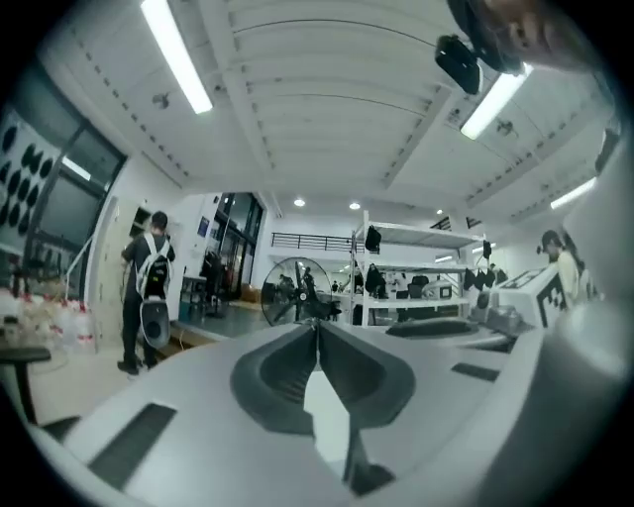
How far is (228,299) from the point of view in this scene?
4.342 meters

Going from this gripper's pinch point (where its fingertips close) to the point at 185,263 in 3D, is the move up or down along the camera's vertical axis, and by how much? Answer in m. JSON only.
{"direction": "down", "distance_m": 0.232}

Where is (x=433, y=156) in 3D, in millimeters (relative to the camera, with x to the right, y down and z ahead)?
(1623, -1296, 1555)

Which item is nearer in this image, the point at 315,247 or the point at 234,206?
the point at 234,206

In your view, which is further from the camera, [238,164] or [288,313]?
[238,164]

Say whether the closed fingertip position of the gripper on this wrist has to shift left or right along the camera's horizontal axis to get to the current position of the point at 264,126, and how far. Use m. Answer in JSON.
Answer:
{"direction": "left", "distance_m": 0.623}

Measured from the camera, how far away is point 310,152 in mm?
1851

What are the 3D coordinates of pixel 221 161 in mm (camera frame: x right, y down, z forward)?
(-1536, -1436, 1980)

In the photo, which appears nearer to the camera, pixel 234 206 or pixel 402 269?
pixel 402 269

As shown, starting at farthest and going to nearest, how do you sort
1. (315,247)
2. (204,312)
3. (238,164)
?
(315,247) → (204,312) → (238,164)

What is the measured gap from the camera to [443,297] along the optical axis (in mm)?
1468

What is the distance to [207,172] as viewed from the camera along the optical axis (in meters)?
2.201

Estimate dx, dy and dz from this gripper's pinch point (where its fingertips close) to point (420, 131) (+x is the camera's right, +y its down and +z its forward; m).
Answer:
(1.141, -1.368, 1.073)

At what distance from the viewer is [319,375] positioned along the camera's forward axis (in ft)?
1.833

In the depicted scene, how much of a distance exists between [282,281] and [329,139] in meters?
1.775

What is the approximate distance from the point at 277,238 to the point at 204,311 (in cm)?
541.8

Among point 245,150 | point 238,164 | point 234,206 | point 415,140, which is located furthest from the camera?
point 234,206

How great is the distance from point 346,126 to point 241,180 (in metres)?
1.883

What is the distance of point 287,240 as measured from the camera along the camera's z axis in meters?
7.734

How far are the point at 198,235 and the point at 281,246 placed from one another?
4848 mm

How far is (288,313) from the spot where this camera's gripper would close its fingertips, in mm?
1382

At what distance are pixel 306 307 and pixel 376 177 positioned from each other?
2.205 metres

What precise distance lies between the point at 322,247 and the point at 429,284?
616.6 cm

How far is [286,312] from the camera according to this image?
1.321m

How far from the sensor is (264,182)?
2.291 meters

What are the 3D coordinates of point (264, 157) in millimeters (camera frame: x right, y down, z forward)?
(-732, -1299, 1845)

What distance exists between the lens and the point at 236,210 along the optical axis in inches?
196.39
